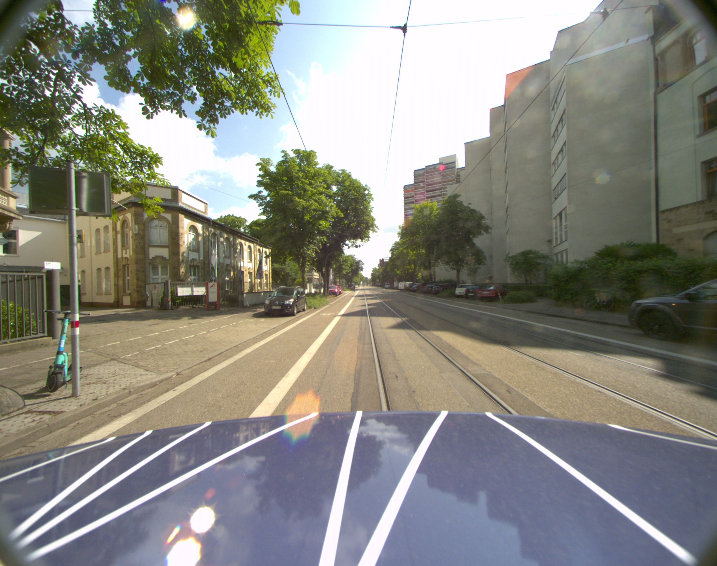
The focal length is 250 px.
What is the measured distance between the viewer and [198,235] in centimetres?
2258

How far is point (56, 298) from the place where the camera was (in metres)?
7.14

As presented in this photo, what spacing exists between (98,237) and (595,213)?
4306cm

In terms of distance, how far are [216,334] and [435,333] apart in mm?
7860

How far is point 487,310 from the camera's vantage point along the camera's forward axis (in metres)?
15.4

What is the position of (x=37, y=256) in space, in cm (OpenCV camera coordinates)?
(-3161, -288, 2465)

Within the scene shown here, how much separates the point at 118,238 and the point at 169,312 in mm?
10502

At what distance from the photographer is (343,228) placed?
1051 inches

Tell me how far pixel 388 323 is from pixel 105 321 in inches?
538

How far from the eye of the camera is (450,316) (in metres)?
12.1

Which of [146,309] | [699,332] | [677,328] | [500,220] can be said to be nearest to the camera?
[699,332]

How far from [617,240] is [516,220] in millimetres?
10208

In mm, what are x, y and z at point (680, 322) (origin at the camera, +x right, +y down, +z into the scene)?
(7568, 857, 5940)

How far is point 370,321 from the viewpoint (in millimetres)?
11254

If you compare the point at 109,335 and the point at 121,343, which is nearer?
the point at 121,343

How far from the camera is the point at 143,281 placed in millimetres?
18876

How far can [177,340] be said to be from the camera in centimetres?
826

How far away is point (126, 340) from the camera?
321 inches

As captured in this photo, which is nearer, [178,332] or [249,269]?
[178,332]

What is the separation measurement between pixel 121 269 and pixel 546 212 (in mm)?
40894

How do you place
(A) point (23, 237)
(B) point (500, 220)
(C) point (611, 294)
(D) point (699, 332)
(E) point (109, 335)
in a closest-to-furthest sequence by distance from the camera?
(D) point (699, 332), (E) point (109, 335), (C) point (611, 294), (A) point (23, 237), (B) point (500, 220)

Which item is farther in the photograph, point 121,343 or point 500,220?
point 500,220

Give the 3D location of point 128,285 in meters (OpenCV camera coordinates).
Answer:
(-18.72, 0.01, 20.35)
